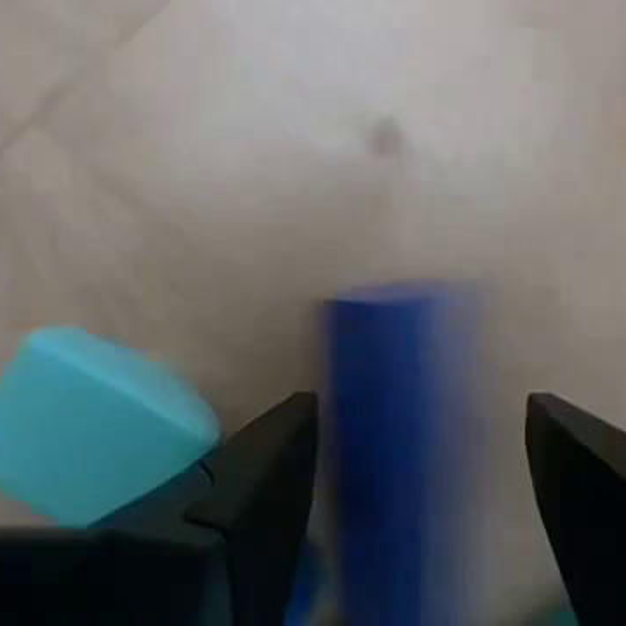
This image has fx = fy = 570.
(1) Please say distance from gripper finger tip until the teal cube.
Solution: about 6.2 cm
